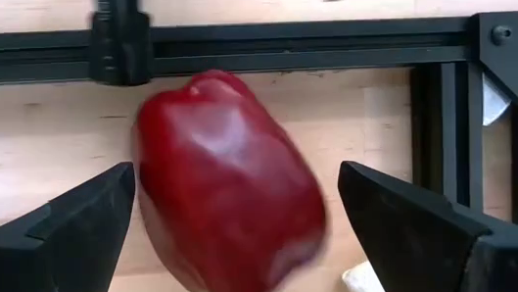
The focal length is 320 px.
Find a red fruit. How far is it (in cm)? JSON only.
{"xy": [227, 193], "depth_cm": 9.9}
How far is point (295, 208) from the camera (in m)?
0.101
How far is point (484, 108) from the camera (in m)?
0.152
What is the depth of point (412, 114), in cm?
16.3
